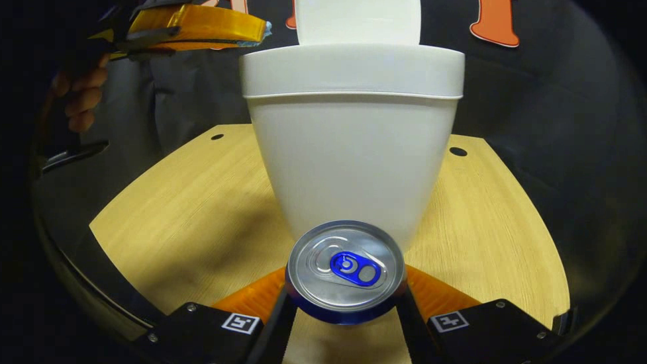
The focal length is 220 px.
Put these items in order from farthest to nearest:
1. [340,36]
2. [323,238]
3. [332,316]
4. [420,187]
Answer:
1. [340,36]
2. [420,187]
3. [323,238]
4. [332,316]

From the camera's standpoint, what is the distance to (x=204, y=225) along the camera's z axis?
350mm

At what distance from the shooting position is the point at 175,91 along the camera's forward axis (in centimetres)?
65.8

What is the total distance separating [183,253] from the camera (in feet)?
0.962

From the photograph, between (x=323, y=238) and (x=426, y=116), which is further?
(x=426, y=116)

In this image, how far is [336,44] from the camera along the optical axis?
4.66 inches

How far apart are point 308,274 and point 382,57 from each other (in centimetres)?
16.0

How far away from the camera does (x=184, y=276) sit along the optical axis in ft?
0.830

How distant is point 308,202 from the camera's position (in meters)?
0.234

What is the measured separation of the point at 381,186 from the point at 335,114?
87 millimetres

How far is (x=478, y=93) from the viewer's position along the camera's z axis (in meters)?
0.457

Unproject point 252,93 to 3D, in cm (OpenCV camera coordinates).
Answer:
(-6.4, -8.7, 16.7)

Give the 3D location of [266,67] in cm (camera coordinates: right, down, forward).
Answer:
(-4.8, -10.3, 14.5)

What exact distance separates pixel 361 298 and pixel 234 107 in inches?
34.50

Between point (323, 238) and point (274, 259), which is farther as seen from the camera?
point (274, 259)

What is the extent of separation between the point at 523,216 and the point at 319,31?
54.6 cm

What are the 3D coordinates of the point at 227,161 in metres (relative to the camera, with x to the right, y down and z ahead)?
(-0.267, -0.061, 0.548)

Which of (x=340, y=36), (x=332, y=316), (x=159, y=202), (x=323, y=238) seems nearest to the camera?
(x=332, y=316)

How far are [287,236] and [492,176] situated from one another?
49.3cm

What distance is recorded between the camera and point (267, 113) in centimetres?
17.5

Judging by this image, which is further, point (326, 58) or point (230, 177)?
point (230, 177)

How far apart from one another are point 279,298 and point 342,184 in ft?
0.434

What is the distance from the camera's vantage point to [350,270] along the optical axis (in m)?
0.106
